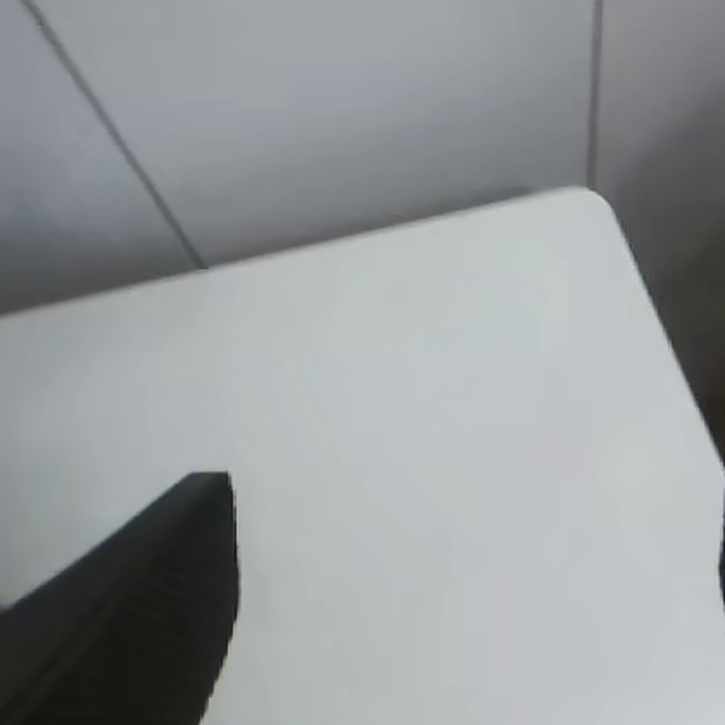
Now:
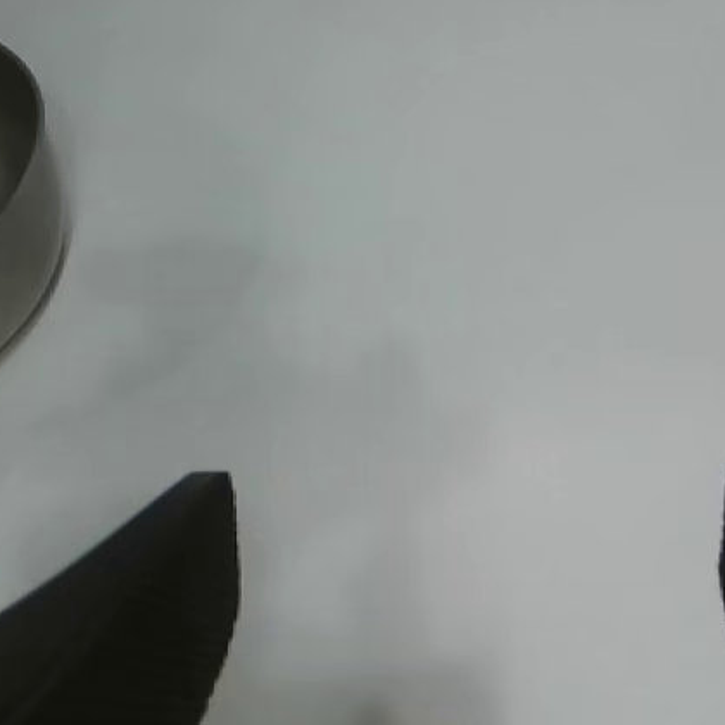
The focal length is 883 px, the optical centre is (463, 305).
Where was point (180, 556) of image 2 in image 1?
on the gripper
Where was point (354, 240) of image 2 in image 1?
[242, 644]
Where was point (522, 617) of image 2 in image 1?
out of view
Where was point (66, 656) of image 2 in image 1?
on the gripper
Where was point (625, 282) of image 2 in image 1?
[464, 635]
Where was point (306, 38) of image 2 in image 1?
[158, 430]
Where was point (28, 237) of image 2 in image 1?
out of view
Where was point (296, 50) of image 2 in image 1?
[152, 445]
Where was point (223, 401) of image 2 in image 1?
out of view
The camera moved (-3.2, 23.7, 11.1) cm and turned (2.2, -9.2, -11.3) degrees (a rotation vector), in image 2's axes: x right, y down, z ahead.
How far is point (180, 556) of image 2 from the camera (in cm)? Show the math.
Match in image 1: it moves with the camera, so can't triangulate
Depth ~ 10.0 cm
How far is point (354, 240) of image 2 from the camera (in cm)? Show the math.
Match in image 1: (242, 644)
Lens distortion: small
Without the rotation = (242, 644) rotated by (-2.2, 9.2, 11.3) degrees = (321, 636)
Shift in y = 636 - 240 = 396 px
Pixels from centre = 636 - 305 = 331 px
Depth = (focal length * move down - pixels from centre * move ahead) / shift = (883 * 23.7 - 331 * 11.1) / 396 = (20927.1 - 3674.1) / 396 = 17253 / 396 = 43.6 cm
